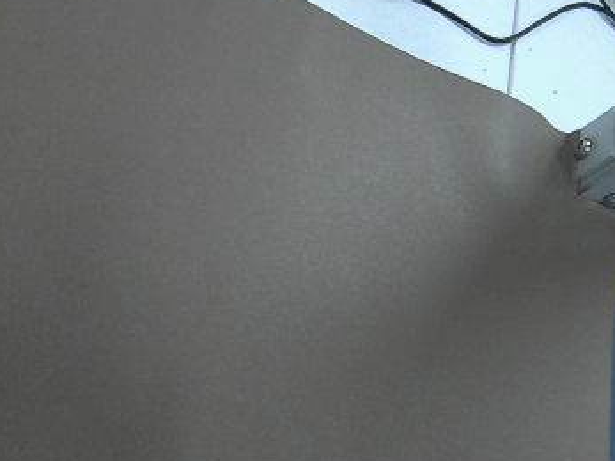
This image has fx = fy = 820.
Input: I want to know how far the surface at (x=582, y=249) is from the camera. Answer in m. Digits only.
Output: 0.334
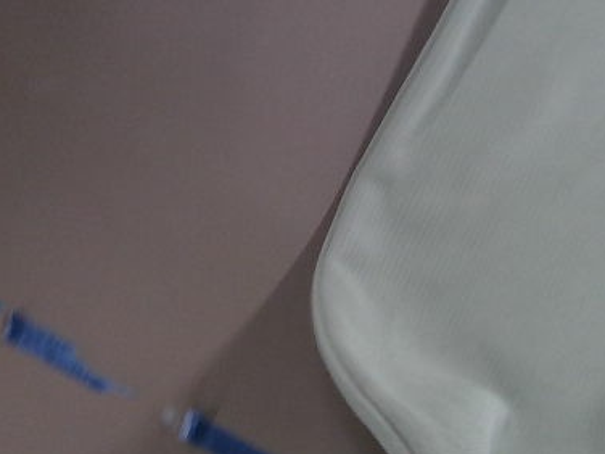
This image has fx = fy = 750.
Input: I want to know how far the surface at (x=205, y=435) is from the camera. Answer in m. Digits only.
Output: 0.284
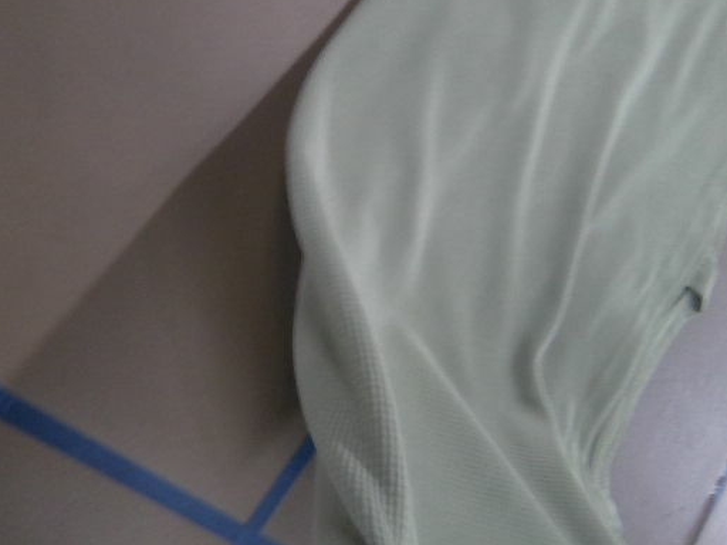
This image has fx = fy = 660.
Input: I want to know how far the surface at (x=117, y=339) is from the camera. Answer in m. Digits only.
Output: 0.264
